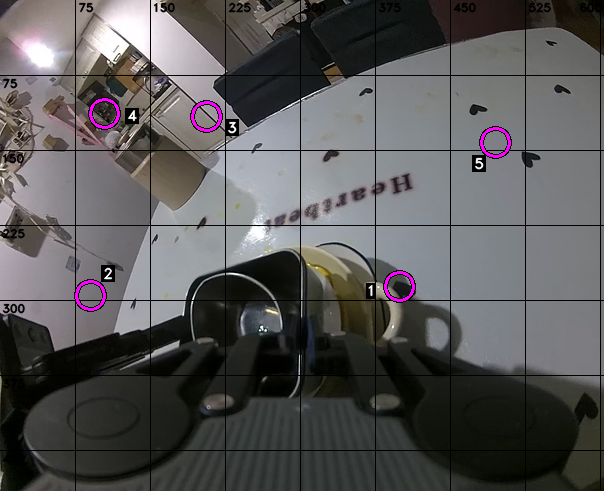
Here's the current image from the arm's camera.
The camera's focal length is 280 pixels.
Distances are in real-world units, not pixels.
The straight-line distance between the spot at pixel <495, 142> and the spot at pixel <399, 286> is eight inches.
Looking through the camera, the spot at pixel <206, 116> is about eighty-four inches away.
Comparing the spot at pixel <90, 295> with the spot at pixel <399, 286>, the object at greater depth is the spot at pixel <90, 295>.
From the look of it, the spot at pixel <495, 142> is ten inches from the camera.
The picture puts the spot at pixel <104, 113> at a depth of ninety-four inches.
